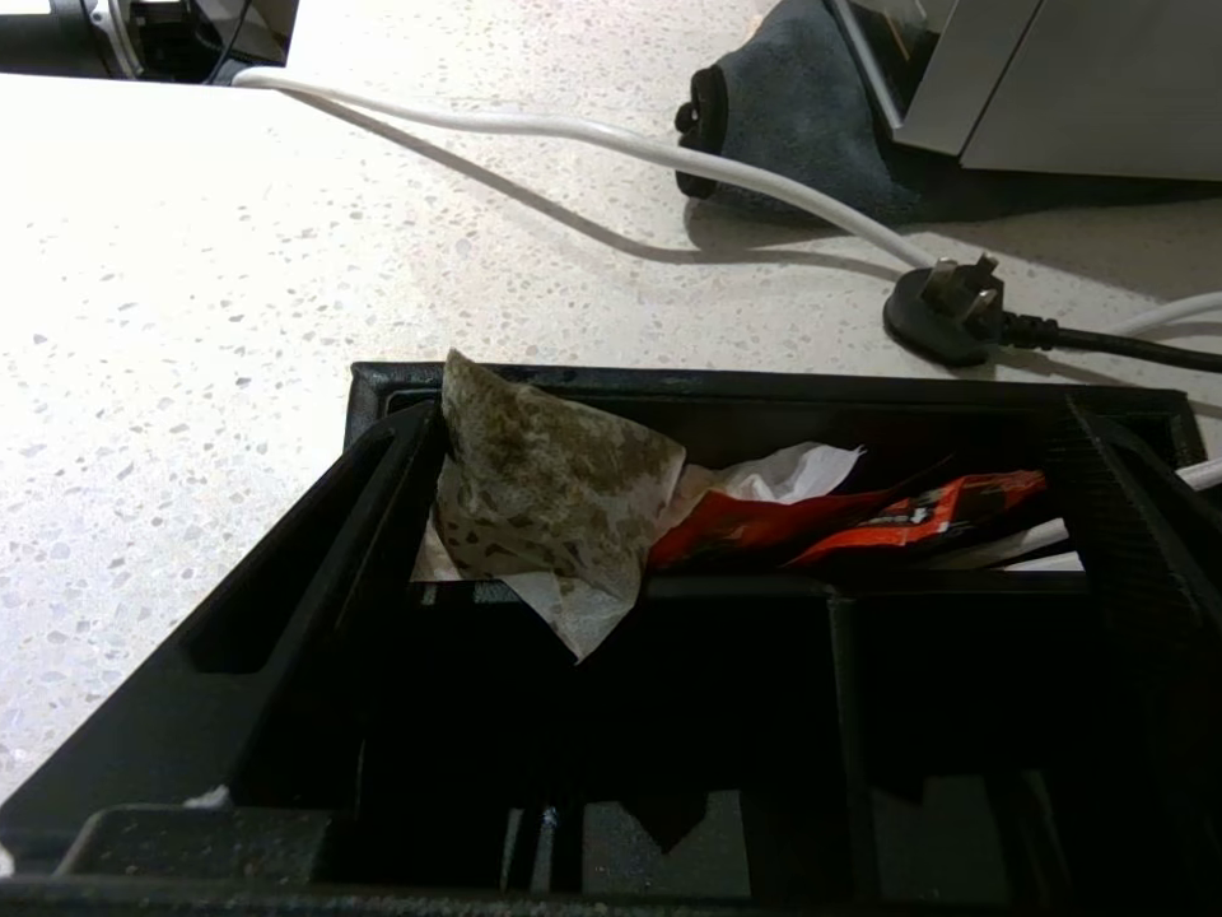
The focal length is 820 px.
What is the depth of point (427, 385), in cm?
13.3
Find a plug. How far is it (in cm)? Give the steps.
Position in the image: (941, 313)
Opposite edges: (885, 322), (1002, 307)
Span in the image = √((1002 − 885)² + (322 − 307)²) = 118 px
True span ≈ 3.7 cm
Depth = focal length × true span / span in the image = 820 × 3.7 / 118 = 25.7 cm
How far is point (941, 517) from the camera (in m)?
0.139
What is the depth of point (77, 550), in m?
0.203
